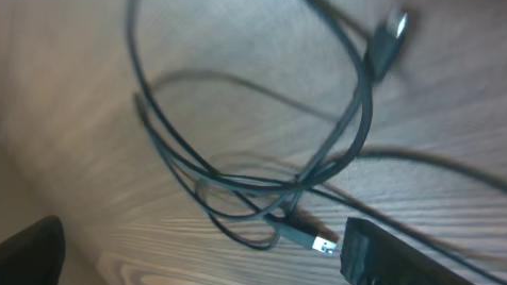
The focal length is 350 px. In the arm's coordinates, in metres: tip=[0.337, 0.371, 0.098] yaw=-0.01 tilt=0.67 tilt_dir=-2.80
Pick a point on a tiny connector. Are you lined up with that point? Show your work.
Tiny connector: pixel (386, 44)
Going straight down, the gripper lands at: (343, 75)
Error right in the image ≈ 0.014 m
Error up in the image ≈ 0.021 m
Image right, in the arm's axes = (cos(yaw), sin(yaw)) = (cos(-0.01), sin(-0.01)) = (1.000, -0.010)
Image up, in the arm's axes = (-sin(yaw), cos(yaw)) = (0.010, 1.000)
Move = error right × image right + error up × image up = 0.014 × (1.000, -0.010) + 0.021 × (0.010, 1.000) = (0.014, 0.021) m
Target = tip + move = (0.337, 0.371) + (0.014, 0.021) = (0.351, 0.392) m
Distance to move = √(0.014² + 0.021²) = 0.025 m
Lined up (within 0.02 m)? 0.025 ≥ 0.02, so no
